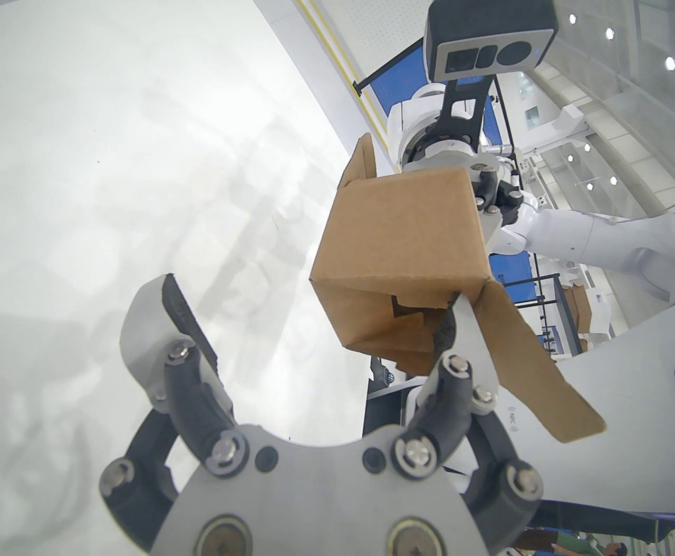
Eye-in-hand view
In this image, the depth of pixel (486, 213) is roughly 15.7 cm.
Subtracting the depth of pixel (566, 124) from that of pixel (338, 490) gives -417.4 cm.
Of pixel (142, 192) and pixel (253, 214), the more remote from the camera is pixel (253, 214).
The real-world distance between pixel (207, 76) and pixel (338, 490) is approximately 41.1 cm.
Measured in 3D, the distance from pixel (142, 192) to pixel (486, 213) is 27.0 cm.
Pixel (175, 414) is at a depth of 6.2 cm.
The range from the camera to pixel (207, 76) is 29.6 cm.
